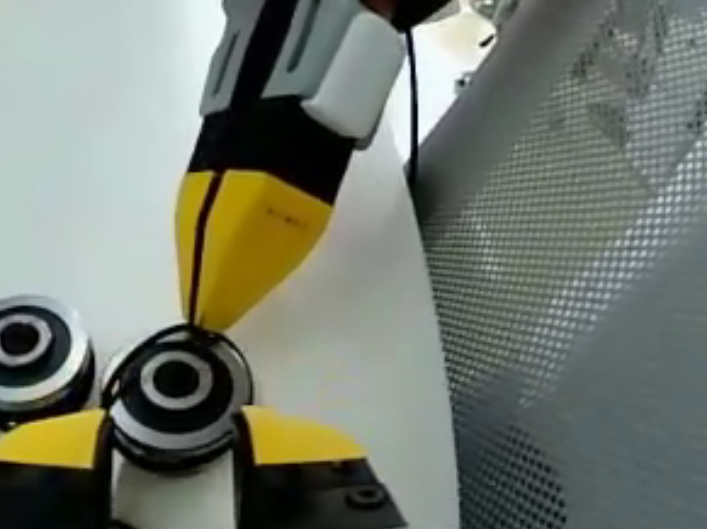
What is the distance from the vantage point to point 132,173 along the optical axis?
0.227 m

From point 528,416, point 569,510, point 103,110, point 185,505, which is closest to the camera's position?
point 185,505

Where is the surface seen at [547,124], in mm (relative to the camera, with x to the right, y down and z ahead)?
(98, -62, 233)

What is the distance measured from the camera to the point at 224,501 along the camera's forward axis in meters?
0.132

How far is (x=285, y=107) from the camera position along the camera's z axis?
0.460ft

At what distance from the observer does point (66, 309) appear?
140mm

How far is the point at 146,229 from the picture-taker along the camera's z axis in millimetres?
202

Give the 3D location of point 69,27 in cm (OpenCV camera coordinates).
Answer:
(-24.0, -20.6, 36.0)

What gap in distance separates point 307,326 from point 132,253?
7.5cm

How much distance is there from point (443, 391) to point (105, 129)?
0.718 feet

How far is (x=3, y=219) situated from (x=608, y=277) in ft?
0.845

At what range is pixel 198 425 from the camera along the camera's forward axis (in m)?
0.130

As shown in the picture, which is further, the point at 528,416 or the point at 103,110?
the point at 103,110

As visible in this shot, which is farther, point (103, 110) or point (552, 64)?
point (103, 110)

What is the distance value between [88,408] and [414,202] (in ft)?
0.667

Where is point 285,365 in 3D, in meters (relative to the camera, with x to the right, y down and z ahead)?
(-0.022, 0.034, 0.172)

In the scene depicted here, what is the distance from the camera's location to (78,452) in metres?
0.087

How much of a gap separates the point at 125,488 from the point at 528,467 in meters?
0.155

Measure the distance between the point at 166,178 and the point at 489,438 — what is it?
193 mm

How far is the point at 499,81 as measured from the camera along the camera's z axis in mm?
256

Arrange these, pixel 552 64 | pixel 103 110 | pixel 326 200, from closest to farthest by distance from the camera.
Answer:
pixel 326 200
pixel 552 64
pixel 103 110

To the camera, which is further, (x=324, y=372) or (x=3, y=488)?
(x=324, y=372)

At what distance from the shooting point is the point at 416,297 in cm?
21.0
